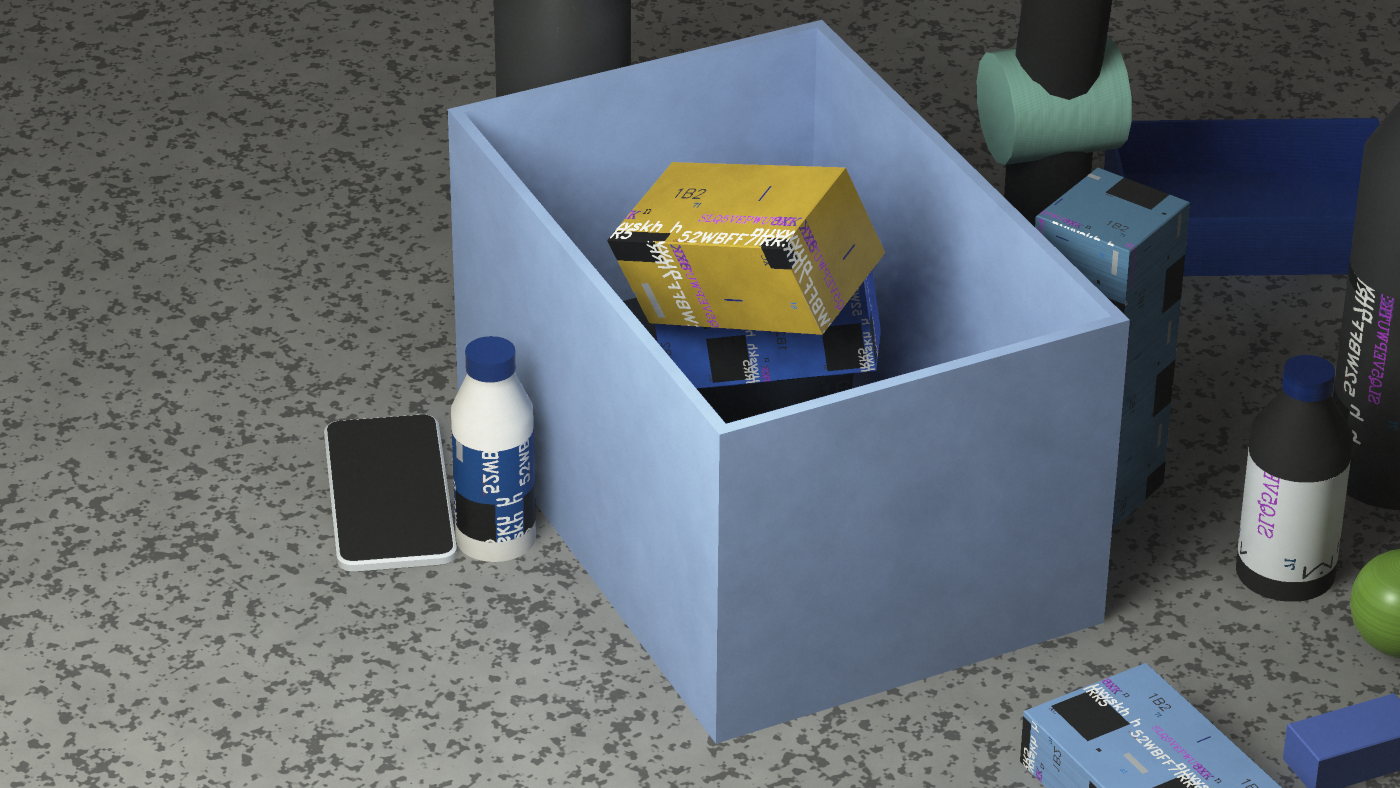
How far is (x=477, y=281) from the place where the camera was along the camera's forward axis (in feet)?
7.892

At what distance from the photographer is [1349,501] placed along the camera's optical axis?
7.934ft

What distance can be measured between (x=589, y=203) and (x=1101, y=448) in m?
0.404

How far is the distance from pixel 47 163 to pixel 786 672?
0.798 metres

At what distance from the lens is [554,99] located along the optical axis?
239.8cm

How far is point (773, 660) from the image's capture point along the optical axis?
7.243 feet

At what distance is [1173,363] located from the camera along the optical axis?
2.376 m

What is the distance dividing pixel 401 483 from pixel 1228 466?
1.720ft

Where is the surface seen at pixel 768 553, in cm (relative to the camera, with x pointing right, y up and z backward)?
(3.8, -8.9, -216.1)

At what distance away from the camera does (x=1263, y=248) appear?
261.6cm

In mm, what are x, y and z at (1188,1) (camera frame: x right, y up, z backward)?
(373, 300, -2939)

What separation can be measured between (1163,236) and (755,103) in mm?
312

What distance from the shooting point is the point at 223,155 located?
274.7 cm

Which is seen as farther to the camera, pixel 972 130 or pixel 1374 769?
pixel 972 130

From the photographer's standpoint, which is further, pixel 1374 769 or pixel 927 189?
pixel 927 189

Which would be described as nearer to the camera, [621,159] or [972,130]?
[621,159]

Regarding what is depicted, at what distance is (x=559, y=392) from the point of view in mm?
2318
